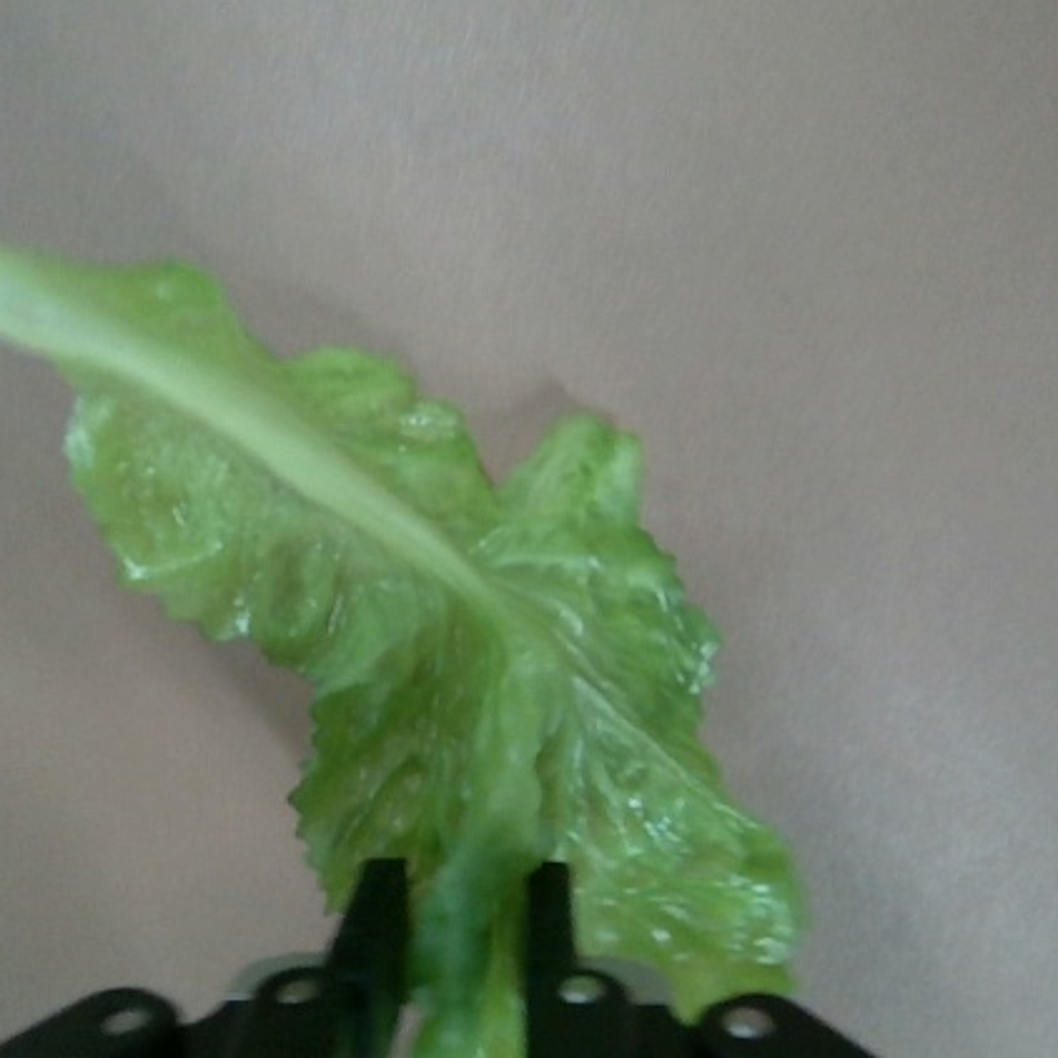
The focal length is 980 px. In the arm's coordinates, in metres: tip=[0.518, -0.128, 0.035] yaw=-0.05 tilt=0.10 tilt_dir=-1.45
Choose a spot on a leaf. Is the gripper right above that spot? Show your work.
Leaf: at (445, 638)
Where the gripper would land: (463, 954)
Gap right in the image: about -0.001 m
Gap up in the image: about 0.055 m
Image right, in the arm's axes = (cos(yaw), sin(yaw)) = (cos(-0.05), sin(-0.05)) = (0.999, -0.050)
Image up, in the arm's axes = (-sin(yaw), cos(yaw)) = (0.050, 0.999)
Move = gap right * image right + gap up * image up = -0.001 * (0.999, -0.050) + 0.055 * (0.050, 0.999) = (0.002, 0.055) m
Target = tip + move = (0.518, -0.128) + (0.002, 0.055) = (0.520, -0.073) m
Length of the move = sqrt(0.002^2 + 0.055^2) = 0.055 m
Lined up (within 0.02 m)? 0.055 >= 0.02, so no
